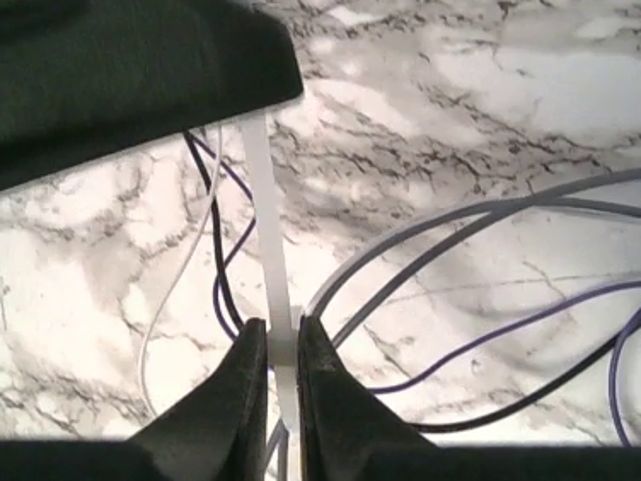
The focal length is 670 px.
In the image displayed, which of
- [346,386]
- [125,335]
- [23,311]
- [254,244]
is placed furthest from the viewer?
[23,311]

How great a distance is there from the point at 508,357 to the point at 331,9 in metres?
0.136

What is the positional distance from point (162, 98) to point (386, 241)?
0.451ft

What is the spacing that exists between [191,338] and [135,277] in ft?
0.140

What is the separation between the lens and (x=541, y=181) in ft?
0.676

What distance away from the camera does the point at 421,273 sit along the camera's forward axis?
0.746ft

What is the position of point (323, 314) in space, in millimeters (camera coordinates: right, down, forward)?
(1, 27, 248)

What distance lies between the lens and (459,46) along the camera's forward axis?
0.718 feet

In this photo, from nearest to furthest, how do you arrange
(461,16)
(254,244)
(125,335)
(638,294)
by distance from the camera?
(638,294) < (461,16) < (254,244) < (125,335)

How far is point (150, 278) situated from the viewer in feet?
0.973

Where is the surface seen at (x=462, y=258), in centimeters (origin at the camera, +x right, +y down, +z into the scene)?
(4.6, 0.6, 22.0)

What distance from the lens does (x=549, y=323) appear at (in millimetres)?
205

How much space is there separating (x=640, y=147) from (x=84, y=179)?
0.789 ft

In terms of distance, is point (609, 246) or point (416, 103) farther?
point (416, 103)

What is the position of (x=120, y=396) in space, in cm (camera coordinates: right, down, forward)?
(-9.4, 7.3, 30.8)

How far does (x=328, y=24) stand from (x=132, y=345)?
0.165m

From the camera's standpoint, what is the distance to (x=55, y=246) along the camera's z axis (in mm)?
332

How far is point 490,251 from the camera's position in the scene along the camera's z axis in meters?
0.215

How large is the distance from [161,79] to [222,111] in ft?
0.036

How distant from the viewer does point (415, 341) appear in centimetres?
22.9

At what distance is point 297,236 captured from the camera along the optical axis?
0.833 ft

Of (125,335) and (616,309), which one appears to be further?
(125,335)
